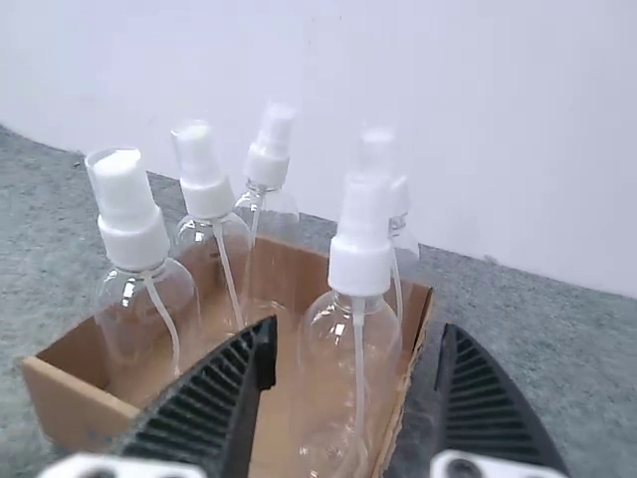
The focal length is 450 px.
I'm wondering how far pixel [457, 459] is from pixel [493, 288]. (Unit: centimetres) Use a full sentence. The distance from pixel [493, 288] to pixel [457, 459] is 32 centimetres.
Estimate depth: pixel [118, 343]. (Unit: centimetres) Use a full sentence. Measured from the camera, pixel [118, 343] is 19 centimetres away.
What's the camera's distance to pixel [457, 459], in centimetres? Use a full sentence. Pixel [457, 459] is at a depth of 7 centimetres.
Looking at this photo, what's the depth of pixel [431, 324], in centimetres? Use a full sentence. Along the camera's viewing axis, pixel [431, 324] is 32 centimetres out.
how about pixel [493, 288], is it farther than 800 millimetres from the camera Nope.
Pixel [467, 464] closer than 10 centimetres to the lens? Yep.
